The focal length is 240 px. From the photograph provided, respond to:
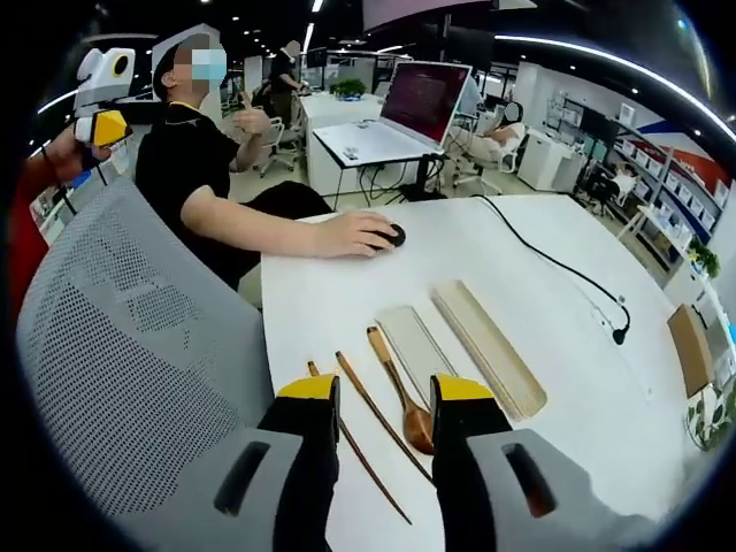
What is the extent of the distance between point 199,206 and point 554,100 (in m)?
7.226

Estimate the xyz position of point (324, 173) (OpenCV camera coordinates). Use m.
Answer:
(-0.512, -0.865, 2.051)

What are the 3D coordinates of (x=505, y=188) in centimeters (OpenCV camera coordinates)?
(160.1, -103.6, 273.0)

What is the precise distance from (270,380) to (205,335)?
0.122 m

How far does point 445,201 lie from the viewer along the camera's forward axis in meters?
0.605

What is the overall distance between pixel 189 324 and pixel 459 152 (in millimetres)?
2542

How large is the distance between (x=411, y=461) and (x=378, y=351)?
14.7 cm

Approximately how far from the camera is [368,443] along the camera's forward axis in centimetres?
21.5

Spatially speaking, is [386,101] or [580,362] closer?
[580,362]

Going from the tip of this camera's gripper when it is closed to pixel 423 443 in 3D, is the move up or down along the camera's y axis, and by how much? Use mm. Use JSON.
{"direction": "down", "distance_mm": 132}

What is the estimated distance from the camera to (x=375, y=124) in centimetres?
72.2

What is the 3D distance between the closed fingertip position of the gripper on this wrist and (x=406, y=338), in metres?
0.195

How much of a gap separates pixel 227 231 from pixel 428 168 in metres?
0.645

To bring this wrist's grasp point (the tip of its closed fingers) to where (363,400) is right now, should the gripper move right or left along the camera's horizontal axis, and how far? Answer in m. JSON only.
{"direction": "left", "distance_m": 0.031}

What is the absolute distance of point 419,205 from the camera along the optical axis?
0.576 meters

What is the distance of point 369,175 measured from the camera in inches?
92.18

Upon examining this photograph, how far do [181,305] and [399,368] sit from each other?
0.263 metres

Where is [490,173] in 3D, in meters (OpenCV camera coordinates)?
(1.558, -1.360, 3.041)

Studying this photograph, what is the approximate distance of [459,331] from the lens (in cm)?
32.1

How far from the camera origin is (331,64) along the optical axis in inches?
134.41

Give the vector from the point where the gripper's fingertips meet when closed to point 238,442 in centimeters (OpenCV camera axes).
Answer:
(-5.4, -0.4, -7.9)

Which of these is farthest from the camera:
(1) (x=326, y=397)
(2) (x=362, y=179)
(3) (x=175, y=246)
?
(2) (x=362, y=179)

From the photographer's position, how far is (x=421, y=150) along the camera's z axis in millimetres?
545

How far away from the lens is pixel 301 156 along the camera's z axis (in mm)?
2825

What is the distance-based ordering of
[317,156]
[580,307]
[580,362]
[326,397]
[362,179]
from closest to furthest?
[326,397], [580,362], [580,307], [317,156], [362,179]

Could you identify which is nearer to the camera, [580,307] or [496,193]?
[580,307]
